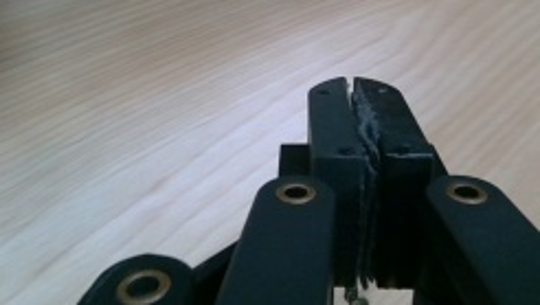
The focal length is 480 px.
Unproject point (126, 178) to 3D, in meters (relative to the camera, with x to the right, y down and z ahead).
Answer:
(-0.045, 0.008, 0.154)

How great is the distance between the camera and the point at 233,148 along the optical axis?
0.168 m

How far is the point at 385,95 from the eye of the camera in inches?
3.89

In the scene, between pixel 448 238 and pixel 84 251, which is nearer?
pixel 448 238

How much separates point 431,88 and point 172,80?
110 millimetres

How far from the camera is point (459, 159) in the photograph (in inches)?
7.55

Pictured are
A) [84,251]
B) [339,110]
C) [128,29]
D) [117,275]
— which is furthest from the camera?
[128,29]

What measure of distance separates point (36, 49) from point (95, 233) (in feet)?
0.220

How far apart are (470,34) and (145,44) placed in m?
0.154

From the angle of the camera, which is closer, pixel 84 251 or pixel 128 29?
pixel 84 251

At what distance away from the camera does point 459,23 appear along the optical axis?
22.5cm

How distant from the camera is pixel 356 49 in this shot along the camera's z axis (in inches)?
7.89

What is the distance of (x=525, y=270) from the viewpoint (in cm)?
5.8

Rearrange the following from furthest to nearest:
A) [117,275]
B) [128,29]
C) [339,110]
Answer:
[128,29], [339,110], [117,275]

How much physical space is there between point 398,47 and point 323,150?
0.468 ft

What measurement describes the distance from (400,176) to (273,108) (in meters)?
0.103

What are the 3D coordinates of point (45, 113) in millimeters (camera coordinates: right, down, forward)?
(-71, -13, 155)

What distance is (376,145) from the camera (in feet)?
0.280

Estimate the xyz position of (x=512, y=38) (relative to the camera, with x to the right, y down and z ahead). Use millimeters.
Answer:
(124, -58, 231)

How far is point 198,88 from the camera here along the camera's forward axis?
0.569 feet

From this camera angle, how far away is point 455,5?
9.03 inches
